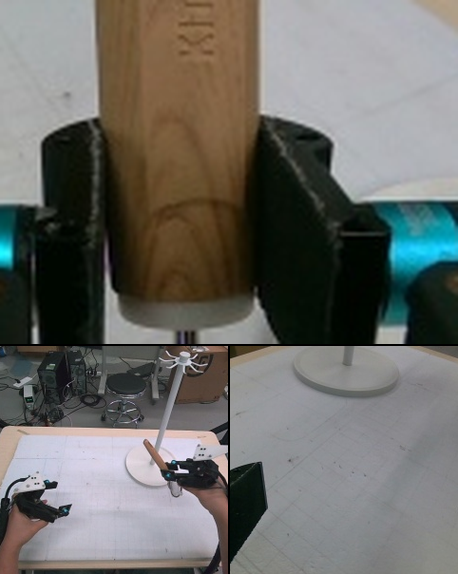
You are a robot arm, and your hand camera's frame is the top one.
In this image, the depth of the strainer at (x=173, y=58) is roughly 0.087 m.
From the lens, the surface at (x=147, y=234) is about 0.096 m away.
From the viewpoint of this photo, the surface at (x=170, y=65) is 0.088 m away.
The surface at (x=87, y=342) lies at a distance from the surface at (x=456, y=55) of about 0.414 m.
